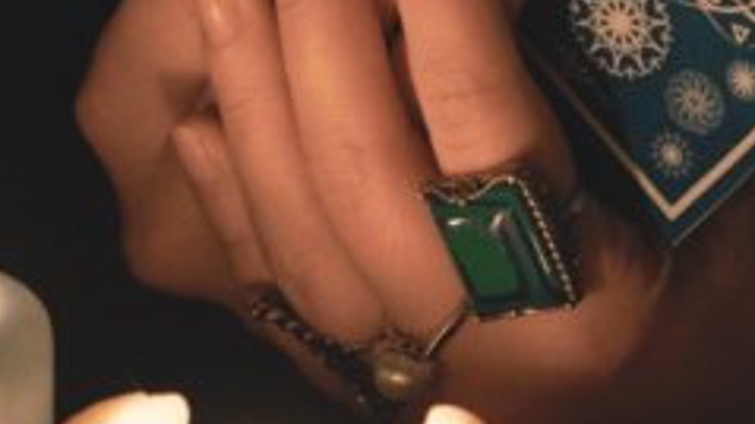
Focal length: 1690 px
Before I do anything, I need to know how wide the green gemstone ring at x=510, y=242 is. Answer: approximately 2.7 cm
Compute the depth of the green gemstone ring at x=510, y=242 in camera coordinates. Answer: approximately 31.9 cm
